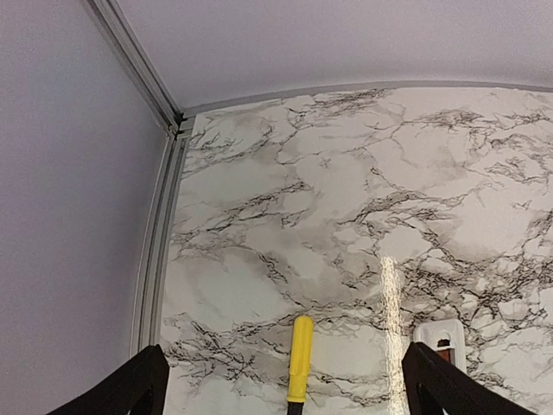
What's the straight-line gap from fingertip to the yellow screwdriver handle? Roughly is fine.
~7 inches
